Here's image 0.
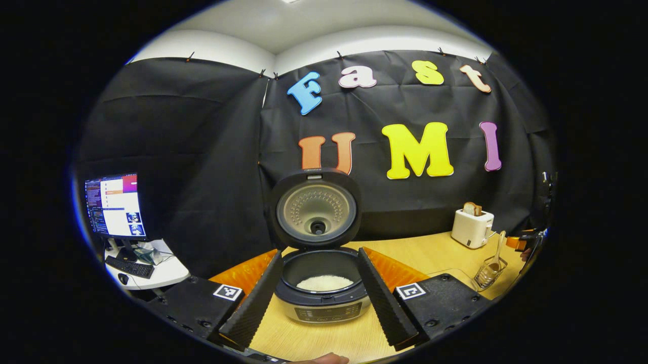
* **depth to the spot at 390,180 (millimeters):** 689
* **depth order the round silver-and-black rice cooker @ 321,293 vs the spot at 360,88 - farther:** spot at 360,88
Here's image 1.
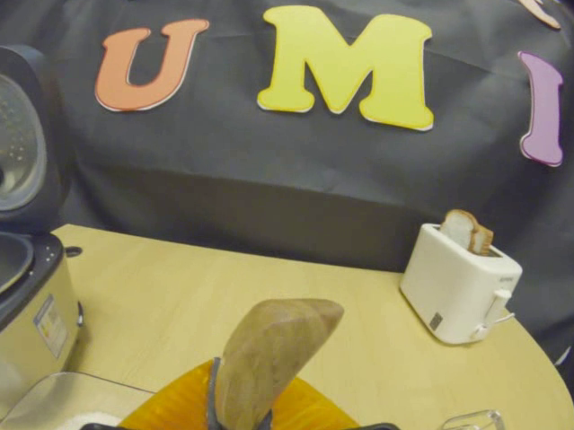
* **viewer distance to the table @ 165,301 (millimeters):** 437
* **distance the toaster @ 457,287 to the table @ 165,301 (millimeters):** 477
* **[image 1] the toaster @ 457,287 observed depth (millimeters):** 401
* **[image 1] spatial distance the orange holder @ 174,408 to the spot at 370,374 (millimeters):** 340
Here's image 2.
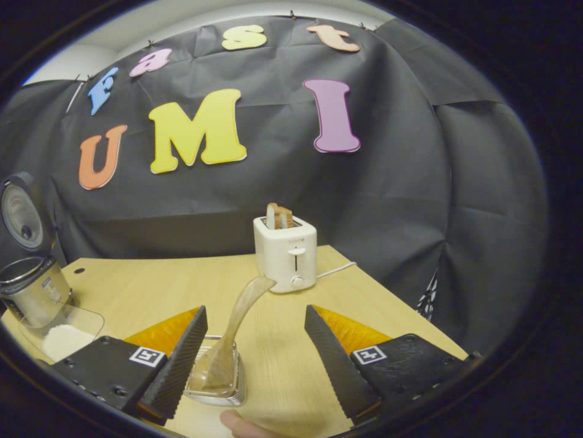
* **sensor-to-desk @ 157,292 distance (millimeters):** 407
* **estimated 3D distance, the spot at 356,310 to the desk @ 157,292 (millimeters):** 495
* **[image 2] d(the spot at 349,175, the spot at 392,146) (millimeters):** 223
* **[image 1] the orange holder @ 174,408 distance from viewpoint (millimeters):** 78
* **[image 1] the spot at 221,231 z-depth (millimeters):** 700
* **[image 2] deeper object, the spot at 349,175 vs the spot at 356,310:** spot at 349,175
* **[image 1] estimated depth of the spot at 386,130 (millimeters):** 576
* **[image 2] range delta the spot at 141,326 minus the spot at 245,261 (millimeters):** -379
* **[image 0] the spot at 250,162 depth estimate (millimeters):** 900
